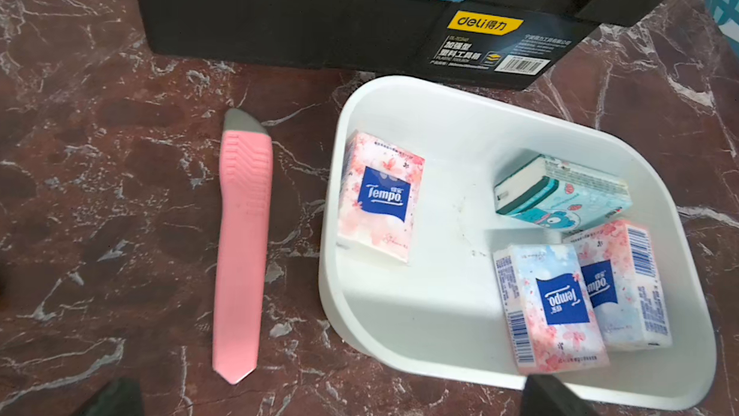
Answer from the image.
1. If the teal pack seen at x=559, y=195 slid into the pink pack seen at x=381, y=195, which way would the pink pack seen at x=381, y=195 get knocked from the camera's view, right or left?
left
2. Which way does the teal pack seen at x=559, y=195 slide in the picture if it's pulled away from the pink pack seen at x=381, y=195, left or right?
right
